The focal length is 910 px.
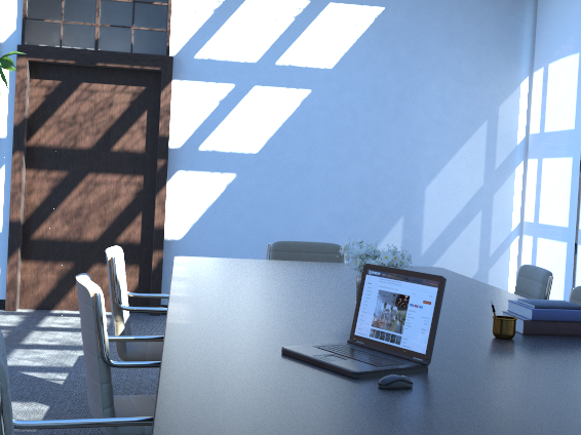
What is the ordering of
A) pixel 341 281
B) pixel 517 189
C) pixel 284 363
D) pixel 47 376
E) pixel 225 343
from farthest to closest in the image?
pixel 517 189 → pixel 47 376 → pixel 341 281 → pixel 225 343 → pixel 284 363

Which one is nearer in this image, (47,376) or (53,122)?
(47,376)

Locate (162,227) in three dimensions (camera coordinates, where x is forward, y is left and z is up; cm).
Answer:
(860, 120, -9)

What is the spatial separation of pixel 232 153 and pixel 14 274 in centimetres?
229

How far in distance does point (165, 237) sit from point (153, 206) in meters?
0.32

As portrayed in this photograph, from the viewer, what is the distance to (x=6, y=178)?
8.50m

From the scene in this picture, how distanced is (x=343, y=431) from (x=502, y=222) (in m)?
7.37

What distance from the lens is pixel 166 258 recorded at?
343 inches

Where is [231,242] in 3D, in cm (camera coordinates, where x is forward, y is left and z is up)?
(877, 56, -24)

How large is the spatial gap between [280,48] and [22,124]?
8.18 feet

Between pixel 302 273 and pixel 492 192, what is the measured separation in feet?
14.0

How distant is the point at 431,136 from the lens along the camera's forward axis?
8.94 meters

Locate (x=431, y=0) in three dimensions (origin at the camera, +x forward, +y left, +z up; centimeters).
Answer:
(888, -139, 214)

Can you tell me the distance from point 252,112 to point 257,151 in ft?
1.23

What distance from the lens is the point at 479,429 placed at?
205 centimetres

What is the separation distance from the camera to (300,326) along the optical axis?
337 centimetres

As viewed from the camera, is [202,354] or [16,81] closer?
[202,354]

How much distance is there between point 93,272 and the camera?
869 centimetres

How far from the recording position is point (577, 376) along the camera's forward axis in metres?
2.71

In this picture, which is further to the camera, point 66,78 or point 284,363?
point 66,78

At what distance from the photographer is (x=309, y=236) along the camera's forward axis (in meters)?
8.85

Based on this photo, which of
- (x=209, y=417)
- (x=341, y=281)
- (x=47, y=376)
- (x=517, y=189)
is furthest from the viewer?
(x=517, y=189)

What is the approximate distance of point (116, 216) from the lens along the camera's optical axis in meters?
8.68
